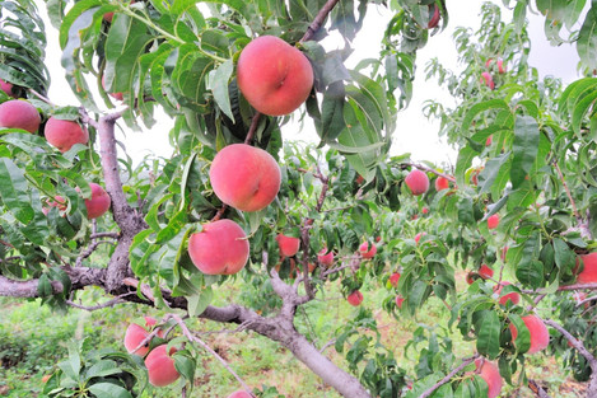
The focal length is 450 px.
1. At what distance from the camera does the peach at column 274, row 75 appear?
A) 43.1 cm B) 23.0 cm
A
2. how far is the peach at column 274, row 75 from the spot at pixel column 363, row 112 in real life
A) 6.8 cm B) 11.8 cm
B
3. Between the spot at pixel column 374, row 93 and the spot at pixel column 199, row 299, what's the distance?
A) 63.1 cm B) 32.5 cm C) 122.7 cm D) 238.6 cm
B
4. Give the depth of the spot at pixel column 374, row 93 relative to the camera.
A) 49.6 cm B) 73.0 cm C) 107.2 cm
A
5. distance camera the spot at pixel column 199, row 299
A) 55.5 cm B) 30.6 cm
A
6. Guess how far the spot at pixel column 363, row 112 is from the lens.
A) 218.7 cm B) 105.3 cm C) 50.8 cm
C
